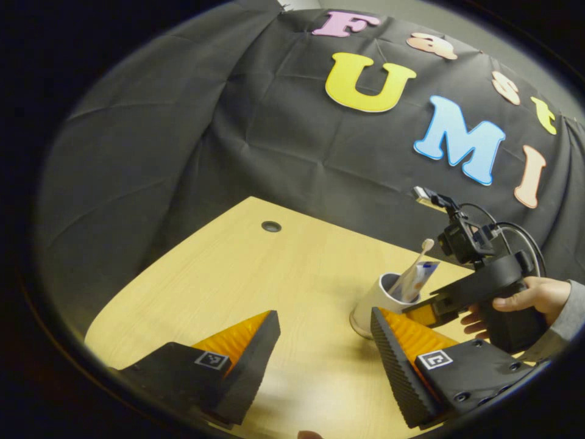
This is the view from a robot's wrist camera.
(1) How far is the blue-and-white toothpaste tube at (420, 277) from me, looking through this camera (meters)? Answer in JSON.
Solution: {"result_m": 0.226}
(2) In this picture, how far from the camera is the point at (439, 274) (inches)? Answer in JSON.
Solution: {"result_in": 20.3}
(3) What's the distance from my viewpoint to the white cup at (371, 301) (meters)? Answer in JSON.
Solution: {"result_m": 0.274}
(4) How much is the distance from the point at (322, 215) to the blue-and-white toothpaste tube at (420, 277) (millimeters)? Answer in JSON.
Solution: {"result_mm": 612}
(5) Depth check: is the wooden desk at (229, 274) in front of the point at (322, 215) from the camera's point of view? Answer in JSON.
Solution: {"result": true}
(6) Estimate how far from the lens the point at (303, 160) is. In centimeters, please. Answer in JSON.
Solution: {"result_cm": 75.6}
